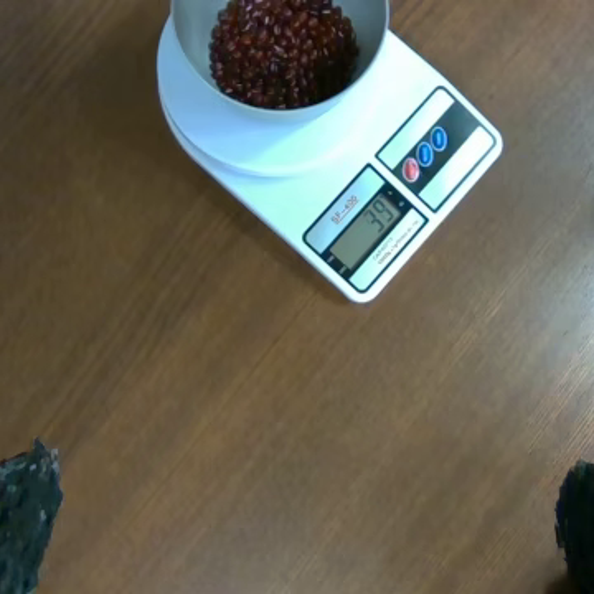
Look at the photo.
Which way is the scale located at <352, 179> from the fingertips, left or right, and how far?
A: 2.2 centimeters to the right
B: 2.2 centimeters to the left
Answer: A
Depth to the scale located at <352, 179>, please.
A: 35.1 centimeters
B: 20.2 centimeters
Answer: A
